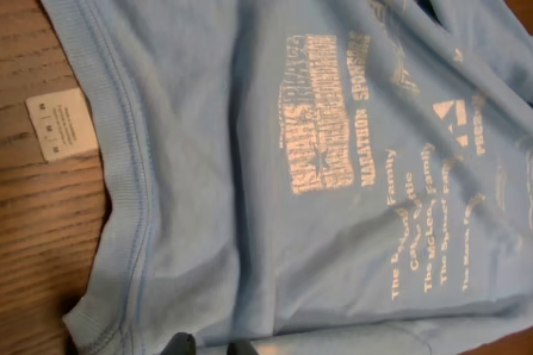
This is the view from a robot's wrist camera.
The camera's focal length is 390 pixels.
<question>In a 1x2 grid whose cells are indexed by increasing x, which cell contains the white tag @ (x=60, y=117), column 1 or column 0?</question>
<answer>column 0</answer>
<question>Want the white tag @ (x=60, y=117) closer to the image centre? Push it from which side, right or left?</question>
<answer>left</answer>
